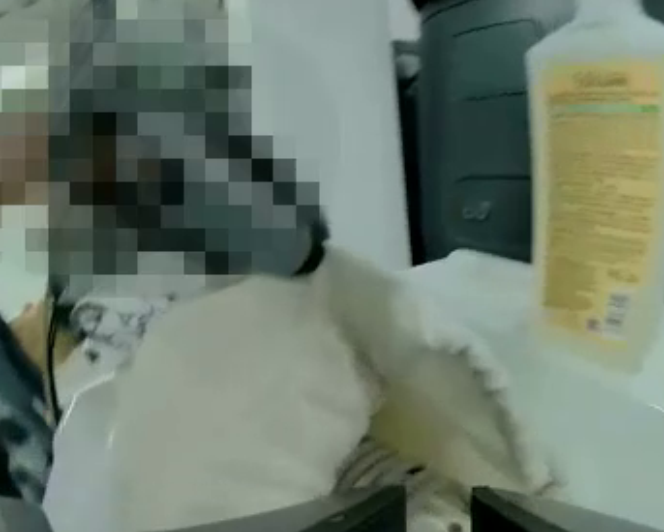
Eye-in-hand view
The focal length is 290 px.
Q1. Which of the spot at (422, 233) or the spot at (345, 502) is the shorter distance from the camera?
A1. spot at (345, 502)

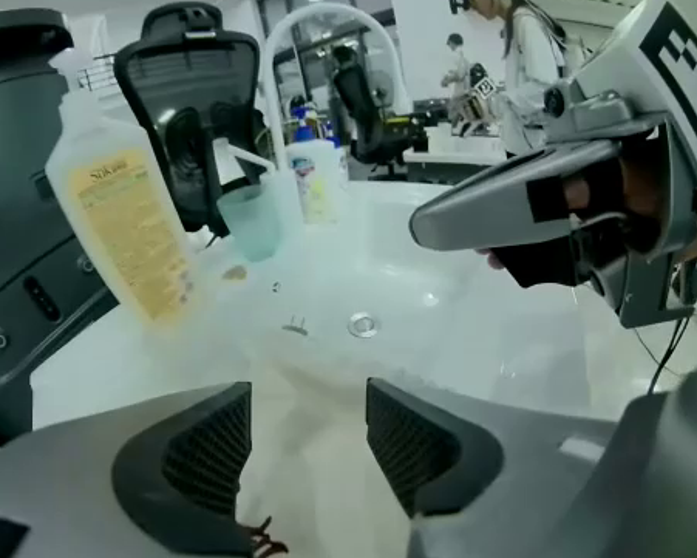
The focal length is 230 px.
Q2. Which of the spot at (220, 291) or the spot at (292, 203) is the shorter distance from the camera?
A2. spot at (220, 291)

